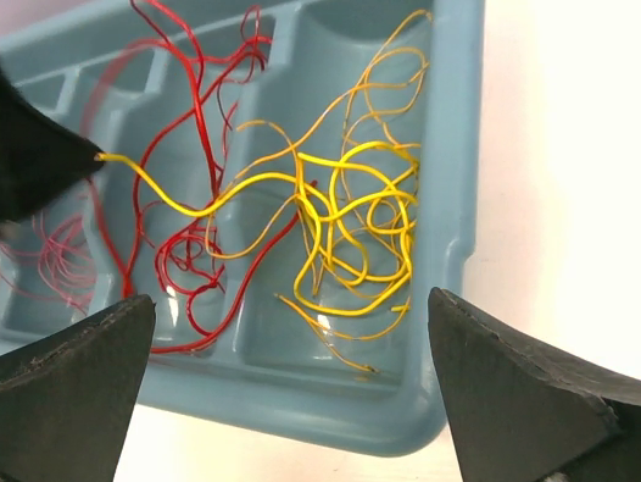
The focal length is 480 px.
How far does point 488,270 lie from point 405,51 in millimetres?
162

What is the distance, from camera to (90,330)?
0.356ft

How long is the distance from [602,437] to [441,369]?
2.92 inches

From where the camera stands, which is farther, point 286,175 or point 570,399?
point 286,175

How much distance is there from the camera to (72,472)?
0.096m

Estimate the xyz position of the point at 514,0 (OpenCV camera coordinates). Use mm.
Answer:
(129, -160, 322)

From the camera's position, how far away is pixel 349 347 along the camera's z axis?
0.290 metres

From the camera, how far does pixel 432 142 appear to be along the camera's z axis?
215mm

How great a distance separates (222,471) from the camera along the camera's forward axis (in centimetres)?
31.1

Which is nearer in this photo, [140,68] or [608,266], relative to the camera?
[608,266]

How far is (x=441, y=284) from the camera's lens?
7.63 inches

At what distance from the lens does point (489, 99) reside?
30.9 centimetres

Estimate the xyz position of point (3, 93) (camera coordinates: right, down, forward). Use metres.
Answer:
(-0.153, -0.071, 0.225)

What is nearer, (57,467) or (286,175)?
(57,467)

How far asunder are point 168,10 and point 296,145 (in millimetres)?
158

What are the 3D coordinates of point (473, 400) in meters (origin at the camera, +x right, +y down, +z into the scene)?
(0.035, 0.037, 0.112)

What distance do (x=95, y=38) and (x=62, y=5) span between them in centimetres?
9.1

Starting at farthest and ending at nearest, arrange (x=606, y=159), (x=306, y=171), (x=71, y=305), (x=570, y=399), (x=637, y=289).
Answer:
(x=71, y=305)
(x=306, y=171)
(x=606, y=159)
(x=637, y=289)
(x=570, y=399)

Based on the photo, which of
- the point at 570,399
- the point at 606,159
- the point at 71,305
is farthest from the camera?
the point at 71,305

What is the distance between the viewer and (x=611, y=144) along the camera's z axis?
26.8 cm

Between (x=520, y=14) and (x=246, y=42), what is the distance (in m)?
0.198

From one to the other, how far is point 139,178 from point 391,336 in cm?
22.0

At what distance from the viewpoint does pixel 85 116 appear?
44.9cm
